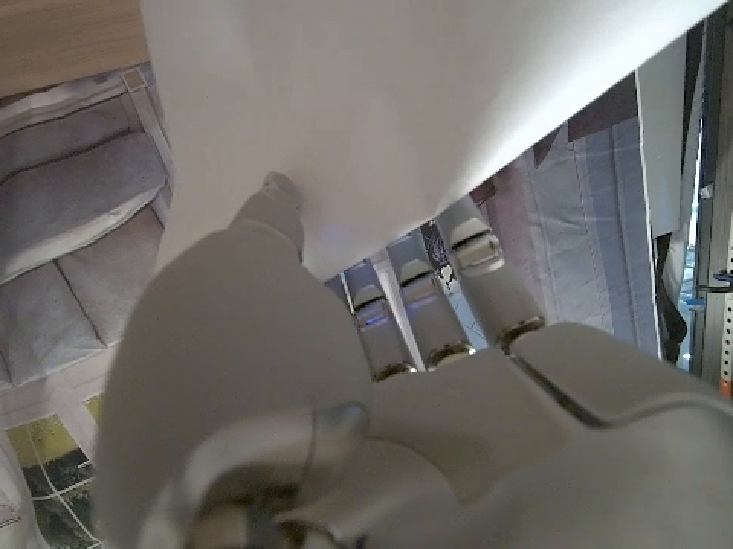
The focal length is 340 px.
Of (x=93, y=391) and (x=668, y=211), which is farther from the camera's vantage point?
(x=668, y=211)

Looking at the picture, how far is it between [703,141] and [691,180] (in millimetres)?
148

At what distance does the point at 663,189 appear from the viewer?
5.203 feet

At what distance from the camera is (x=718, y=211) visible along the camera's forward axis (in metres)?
1.483

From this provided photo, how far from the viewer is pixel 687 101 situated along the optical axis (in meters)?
1.497

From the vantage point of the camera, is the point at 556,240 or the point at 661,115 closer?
the point at 556,240

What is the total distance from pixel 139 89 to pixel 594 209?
80.3 cm

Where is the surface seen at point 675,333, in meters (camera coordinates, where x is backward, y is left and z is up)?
(-1.714, -1.472, -0.262)

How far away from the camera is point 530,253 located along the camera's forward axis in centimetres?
67.0

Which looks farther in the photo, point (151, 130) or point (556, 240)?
point (556, 240)

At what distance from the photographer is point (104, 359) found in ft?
1.771

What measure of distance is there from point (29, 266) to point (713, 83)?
2.162 m

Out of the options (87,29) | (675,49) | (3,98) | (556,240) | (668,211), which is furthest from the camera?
(668,211)

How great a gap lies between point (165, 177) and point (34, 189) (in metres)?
0.185

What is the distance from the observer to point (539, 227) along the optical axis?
66.2cm

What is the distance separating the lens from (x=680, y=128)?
1530 mm

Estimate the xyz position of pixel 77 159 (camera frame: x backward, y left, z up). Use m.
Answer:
(-0.489, 0.436, 0.159)

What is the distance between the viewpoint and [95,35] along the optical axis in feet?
1.267

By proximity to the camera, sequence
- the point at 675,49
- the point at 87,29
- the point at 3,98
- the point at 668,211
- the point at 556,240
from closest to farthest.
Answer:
the point at 87,29 → the point at 3,98 → the point at 556,240 → the point at 675,49 → the point at 668,211

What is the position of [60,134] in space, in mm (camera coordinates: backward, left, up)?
(-481, 454, 190)

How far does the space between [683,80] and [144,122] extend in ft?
6.431

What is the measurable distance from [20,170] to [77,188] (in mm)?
78

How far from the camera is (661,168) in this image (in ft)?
5.123
